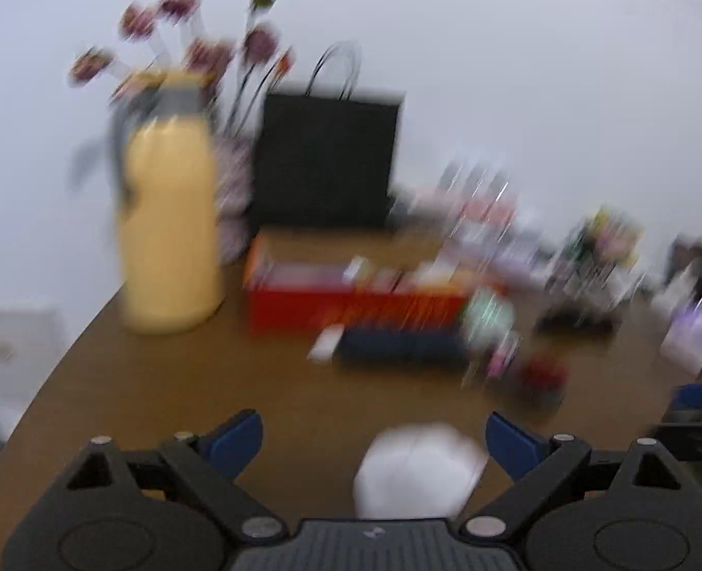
Operator: Where in the image can you see the orange-rimmed cardboard box? Not visible? Then just say can't see it.
Robot: (354, 295)
Operator: So how far away from us is the yellow jug in this picture? Tell me briefly. Not visible? Then just say can't see it.
Robot: The yellow jug sits 0.404 metres from the camera.
Operator: camera to the black paper bag distance pls
Answer in a sentence. Not visible? Then just say can't see it.
Robot: The image puts the black paper bag at a depth of 0.663 metres.
